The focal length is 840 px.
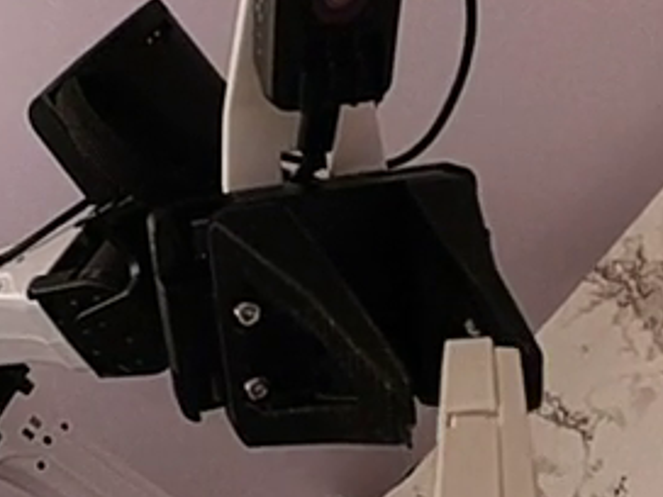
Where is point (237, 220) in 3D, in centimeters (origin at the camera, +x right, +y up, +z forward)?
(-2.4, 0.7, 21.5)

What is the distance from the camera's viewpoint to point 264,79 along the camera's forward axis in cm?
22.9

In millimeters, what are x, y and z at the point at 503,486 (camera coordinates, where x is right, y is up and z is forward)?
(24, -34, 116)

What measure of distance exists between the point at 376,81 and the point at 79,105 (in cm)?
11.9

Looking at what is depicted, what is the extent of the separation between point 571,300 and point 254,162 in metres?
0.56

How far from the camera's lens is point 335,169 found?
256 mm

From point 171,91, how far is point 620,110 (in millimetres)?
630

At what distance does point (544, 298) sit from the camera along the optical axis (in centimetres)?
83.2

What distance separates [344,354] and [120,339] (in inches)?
7.86

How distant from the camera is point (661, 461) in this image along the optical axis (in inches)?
19.93

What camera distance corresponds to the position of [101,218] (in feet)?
1.13

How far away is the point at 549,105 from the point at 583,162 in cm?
6.7

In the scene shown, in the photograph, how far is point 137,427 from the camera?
802 millimetres

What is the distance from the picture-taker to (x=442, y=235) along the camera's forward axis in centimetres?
22.0

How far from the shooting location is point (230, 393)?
227 mm

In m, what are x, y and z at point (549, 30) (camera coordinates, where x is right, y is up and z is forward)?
(0.210, 0.217, 0.790)

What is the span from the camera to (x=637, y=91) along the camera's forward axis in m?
0.81
